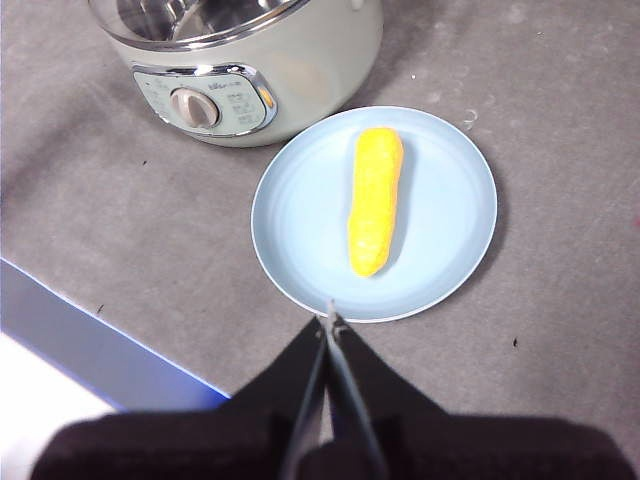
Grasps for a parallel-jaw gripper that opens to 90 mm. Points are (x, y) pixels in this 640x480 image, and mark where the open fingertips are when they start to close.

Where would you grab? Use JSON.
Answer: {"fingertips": [[344, 207], [411, 210]]}

